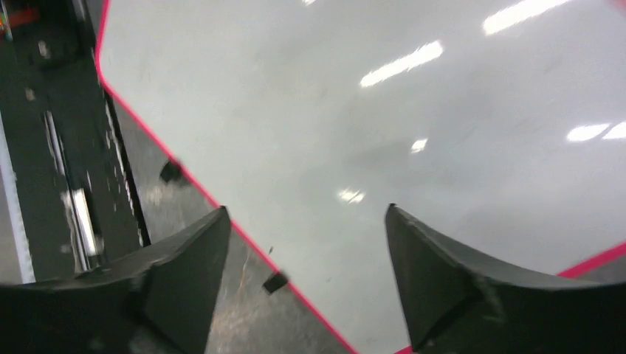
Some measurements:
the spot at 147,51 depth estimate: 30 centimetres
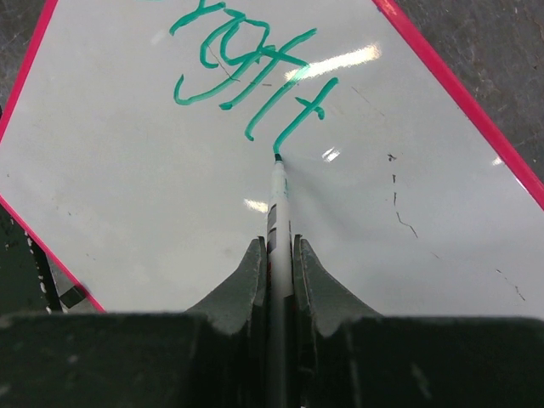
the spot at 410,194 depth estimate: 16 centimetres
